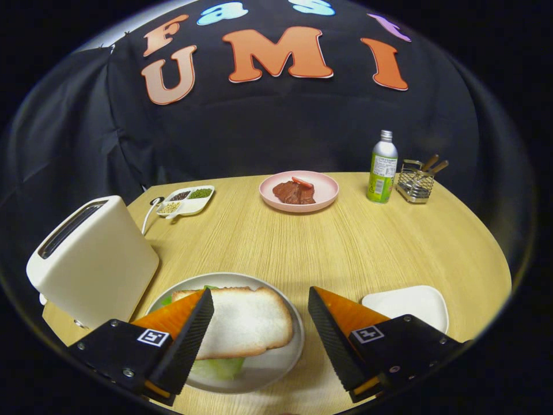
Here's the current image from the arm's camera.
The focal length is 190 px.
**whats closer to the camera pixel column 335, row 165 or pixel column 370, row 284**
It looks like pixel column 370, row 284 is nearer.

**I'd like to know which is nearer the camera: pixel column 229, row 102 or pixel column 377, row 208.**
Should be pixel column 377, row 208.

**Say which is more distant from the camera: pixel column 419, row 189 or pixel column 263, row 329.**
The farther one is pixel column 419, row 189.

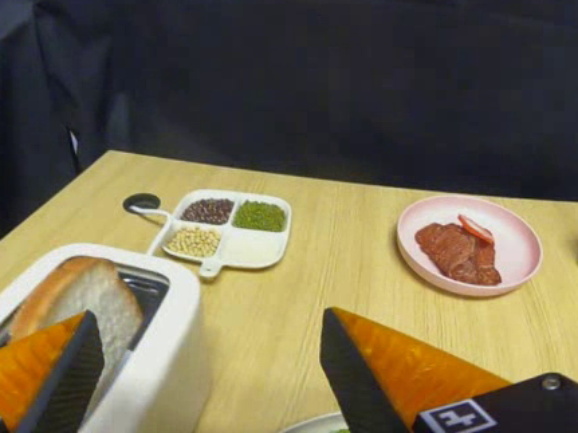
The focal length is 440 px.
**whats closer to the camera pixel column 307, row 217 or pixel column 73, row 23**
It looks like pixel column 307, row 217 is nearer.

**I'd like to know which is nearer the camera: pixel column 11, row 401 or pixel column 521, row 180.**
Should be pixel column 11, row 401.

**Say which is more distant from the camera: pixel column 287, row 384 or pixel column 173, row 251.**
The farther one is pixel column 173, row 251.

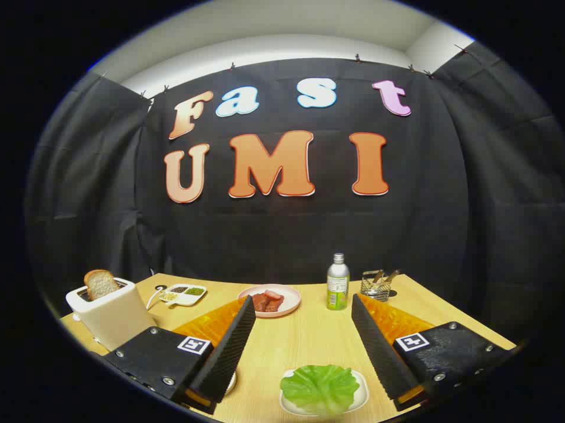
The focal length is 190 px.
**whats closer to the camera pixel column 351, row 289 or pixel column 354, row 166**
It looks like pixel column 351, row 289 is nearer.

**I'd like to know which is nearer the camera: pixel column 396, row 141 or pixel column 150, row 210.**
Should be pixel column 396, row 141.

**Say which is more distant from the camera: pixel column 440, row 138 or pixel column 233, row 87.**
The farther one is pixel column 233, row 87.

